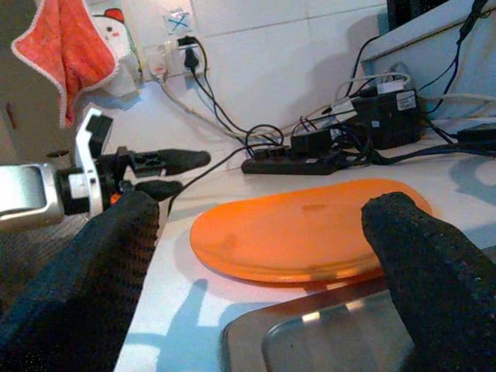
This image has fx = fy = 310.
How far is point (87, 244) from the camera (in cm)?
6.9
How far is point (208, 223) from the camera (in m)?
0.339
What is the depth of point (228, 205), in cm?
37.9
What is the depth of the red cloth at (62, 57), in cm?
61.1
